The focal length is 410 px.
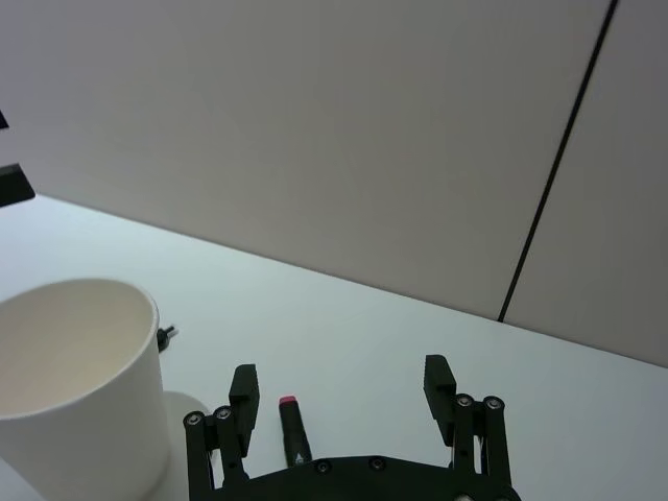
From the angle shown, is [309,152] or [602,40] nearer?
[602,40]

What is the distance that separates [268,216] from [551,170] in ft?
0.84

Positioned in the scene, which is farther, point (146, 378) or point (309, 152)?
point (309, 152)

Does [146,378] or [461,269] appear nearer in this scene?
[146,378]

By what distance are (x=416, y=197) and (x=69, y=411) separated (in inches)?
10.97

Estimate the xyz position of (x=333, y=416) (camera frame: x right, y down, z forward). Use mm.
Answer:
(2, 121, 297)

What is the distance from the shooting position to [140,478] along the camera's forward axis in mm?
220

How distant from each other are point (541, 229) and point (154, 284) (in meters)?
0.35

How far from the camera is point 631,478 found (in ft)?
0.88

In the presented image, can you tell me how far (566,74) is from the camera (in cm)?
26.4

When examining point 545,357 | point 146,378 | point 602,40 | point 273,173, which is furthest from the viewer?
point 273,173

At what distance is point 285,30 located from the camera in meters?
0.32

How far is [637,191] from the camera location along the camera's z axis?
281mm

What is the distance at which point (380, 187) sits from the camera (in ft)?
1.17

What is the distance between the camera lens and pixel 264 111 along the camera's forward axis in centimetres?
36.1

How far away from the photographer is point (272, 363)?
33.4 centimetres

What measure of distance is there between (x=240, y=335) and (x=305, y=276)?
9.8cm

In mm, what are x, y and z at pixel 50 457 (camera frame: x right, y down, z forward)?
(-120, 88, 174)

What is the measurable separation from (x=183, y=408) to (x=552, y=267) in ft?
1.00

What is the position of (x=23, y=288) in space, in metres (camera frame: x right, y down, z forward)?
(-0.298, 0.037, 0.395)

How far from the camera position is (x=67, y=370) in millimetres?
230

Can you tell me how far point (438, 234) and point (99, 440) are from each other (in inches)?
11.08

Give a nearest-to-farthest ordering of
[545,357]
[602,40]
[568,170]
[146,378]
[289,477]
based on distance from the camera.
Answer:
[289,477] < [146,378] < [602,40] < [568,170] < [545,357]
